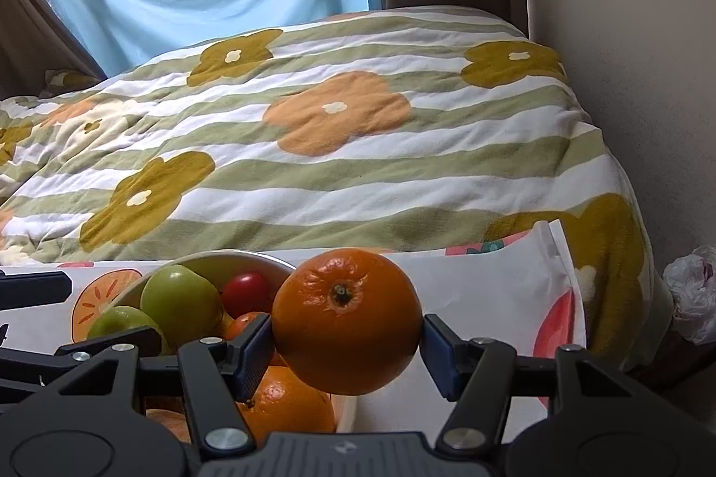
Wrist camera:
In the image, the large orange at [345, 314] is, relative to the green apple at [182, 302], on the right.
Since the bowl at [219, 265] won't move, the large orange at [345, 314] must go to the left in the image to meet it.
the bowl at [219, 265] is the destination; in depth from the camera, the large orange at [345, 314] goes farther
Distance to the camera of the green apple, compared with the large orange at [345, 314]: farther.
